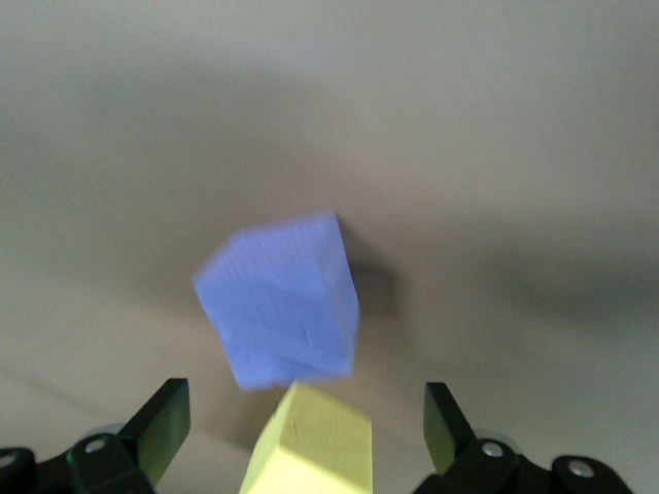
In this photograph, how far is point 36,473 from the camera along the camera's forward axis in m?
0.100

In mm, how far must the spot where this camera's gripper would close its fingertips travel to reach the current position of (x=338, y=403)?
109

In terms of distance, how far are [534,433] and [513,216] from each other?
0.149 meters

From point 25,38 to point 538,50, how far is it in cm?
24.3

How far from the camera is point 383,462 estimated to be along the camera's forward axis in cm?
28.0

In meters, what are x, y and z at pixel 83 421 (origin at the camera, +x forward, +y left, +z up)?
(0.310, 0.195, -0.133)

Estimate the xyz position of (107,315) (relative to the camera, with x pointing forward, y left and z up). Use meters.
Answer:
(0.262, 0.149, -0.042)

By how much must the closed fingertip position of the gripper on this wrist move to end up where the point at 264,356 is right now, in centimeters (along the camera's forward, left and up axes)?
(2.0, 2.1, 1.4)

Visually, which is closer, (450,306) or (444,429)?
(444,429)

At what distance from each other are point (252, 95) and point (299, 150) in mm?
34

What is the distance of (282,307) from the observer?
172 mm

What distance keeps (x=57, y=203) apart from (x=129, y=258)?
51 millimetres

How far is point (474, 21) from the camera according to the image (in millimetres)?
168

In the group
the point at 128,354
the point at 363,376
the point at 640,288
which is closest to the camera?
the point at 640,288

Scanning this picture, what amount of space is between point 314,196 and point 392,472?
208 millimetres

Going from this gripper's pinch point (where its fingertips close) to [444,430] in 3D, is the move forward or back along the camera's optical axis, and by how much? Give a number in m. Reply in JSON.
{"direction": "back", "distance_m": 0.042}

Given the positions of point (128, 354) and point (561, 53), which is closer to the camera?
point (561, 53)

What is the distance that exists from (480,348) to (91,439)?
0.197 m

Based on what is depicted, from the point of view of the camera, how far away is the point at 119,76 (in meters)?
0.198

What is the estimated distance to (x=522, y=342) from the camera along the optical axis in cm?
22.7

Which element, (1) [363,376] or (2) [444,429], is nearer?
(2) [444,429]

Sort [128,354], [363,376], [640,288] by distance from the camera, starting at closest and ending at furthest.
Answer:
[640,288]
[363,376]
[128,354]

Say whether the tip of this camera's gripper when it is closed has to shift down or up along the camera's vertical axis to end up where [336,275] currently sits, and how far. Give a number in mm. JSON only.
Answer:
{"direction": "up", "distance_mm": 51}

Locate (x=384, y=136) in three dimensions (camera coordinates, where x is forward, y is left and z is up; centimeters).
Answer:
(19.2, -2.5, 5.6)

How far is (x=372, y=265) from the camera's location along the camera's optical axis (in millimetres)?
220

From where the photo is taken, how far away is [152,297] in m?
0.251

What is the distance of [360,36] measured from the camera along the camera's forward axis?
0.176 meters
